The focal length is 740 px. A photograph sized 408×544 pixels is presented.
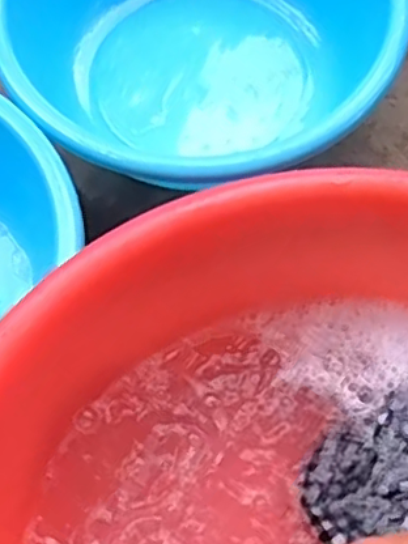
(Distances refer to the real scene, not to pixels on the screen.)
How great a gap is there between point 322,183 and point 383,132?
0.913 ft

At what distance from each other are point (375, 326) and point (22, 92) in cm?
33.3

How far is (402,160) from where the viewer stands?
0.71 m

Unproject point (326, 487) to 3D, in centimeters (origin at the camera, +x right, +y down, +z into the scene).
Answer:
(8.8, 15.5, 51.8)

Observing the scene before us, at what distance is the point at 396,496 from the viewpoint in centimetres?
50.8

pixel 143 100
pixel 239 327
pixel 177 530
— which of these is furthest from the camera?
pixel 143 100

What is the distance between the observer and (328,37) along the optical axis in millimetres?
716

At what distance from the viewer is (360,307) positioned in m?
0.57

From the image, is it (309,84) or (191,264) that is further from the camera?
(309,84)

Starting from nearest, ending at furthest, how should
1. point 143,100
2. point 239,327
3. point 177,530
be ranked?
1. point 177,530
2. point 239,327
3. point 143,100

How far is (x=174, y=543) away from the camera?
489 mm

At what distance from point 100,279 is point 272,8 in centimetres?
39.3

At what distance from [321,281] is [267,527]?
18.9 centimetres

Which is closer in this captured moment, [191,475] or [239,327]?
[191,475]

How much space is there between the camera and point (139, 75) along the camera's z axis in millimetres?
740

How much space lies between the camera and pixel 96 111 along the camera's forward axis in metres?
0.71

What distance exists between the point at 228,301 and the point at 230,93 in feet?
0.87

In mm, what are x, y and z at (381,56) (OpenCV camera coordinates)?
(150, -180, 656)

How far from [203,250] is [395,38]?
0.902 ft

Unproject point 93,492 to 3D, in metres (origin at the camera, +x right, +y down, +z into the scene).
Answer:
(-0.079, 0.157, 0.511)

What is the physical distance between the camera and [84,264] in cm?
47.2

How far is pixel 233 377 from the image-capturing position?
0.55m
